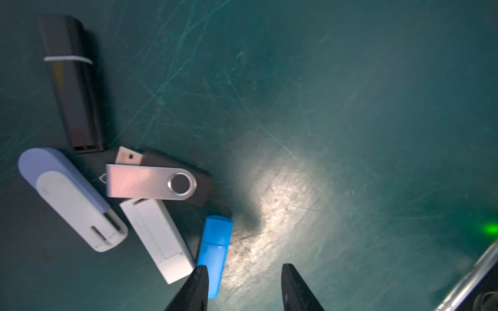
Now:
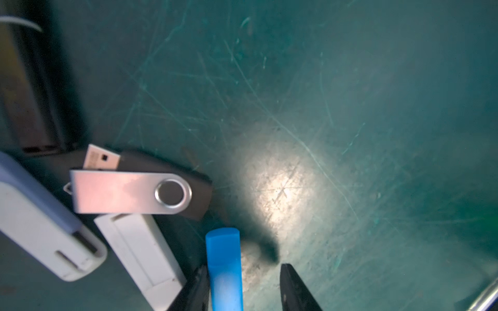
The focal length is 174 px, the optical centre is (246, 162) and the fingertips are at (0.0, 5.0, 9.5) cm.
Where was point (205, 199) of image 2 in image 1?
[207, 190]
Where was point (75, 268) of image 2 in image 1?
[104, 241]
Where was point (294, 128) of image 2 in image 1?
[278, 135]
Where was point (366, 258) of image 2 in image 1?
[344, 248]
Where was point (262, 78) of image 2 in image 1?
[252, 96]
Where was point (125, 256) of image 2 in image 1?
[143, 234]
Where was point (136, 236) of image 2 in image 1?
[151, 217]
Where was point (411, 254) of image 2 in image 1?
[385, 246]
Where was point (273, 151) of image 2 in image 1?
[262, 154]
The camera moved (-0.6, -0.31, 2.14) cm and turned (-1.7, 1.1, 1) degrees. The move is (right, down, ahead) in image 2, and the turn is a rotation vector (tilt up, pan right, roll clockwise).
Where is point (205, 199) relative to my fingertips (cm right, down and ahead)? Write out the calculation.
Same point in image 1: (207, 190)
Lens distortion: small
With the camera's turn undone = (207, 190) rotated by (1.7, -1.1, -1) degrees = (204, 186)
Parallax in y = 186 - 199 = -13 px
Pixels from centre = 186 - 162 = 24 px
Depth = (focal length × move down - pixels from centre × move ahead) / parallax = (174 × (-0.31) - 24 × 2.14) / (-13) = (-53.94 - 51.36) / (-13) = -105.3 / (-13) = 8.1 cm
Right of the camera = (x - centre x) × depth / focal length = (205 - 246) × 8.1 / 174 = -1.9 cm
Down from the camera = (y - centre y) × depth / focal length = (199 - 162) × 8.1 / 174 = 1.7 cm
Offset = (right, down, depth) - fingertips = (-1.9, 1.7, 8.1) - (0.0, 5.0, 9.5) = (-1.9, -3.3, -1.4) cm
Between the fingers? no
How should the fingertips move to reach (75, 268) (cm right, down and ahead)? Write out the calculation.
Same point in image 1: (104, 241)
Lens distortion: small
With the camera's turn undone = (104, 241) rotated by (1.7, -1.1, -1) degrees = (102, 239)
Parallax in y = 239 - 268 = -29 px
Pixels from centre = 239 - 162 = 77 px
Depth = (focal length × move down - pixels from centre × move ahead) / parallax = (174 × (-0.31) - 77 × 2.14) / (-29) = (-53.94 - 164.78) / (-29) = -218.72 / (-29) = 7.5 cm
Right of the camera ≈ -7.5 cm
Down from the camera ≈ 4.3 cm
Offset = (right, down, depth) - fingertips = (-7.5, 4.3, 7.5) - (0.0, 5.0, 9.5) = (-7.5, -0.7, -2.0) cm
Between the fingers? no
